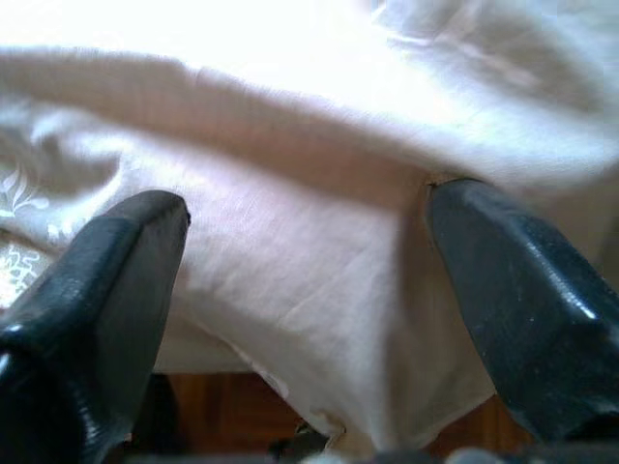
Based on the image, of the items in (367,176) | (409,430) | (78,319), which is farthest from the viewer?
(409,430)

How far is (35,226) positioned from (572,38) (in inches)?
8.68

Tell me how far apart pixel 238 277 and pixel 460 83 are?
0.09 m

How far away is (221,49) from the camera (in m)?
0.11

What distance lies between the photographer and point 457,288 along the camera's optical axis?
0.09 meters

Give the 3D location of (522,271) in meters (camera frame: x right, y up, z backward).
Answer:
(0.035, -0.007, -0.064)

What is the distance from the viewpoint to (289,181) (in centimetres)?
12.1

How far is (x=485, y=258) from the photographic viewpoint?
7.5 centimetres

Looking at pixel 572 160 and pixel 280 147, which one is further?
pixel 280 147

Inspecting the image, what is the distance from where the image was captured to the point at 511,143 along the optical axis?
0.280ft

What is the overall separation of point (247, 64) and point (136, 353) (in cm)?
7.5

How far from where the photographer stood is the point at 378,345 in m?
0.12

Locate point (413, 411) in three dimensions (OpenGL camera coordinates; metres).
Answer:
(0.037, -0.065, -0.138)

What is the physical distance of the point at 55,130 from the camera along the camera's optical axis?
5.92 inches

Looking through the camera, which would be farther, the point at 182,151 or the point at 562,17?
the point at 182,151

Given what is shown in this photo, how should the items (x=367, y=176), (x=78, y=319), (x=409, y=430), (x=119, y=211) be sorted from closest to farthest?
(x=78, y=319), (x=119, y=211), (x=367, y=176), (x=409, y=430)

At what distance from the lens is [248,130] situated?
114 mm

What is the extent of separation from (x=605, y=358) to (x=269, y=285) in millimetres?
92

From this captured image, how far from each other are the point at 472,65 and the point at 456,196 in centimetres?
3.4

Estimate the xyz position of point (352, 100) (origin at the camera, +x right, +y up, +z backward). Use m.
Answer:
(0.010, 0.031, -0.094)

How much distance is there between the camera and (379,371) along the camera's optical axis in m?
0.13

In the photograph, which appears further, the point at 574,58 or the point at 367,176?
the point at 367,176
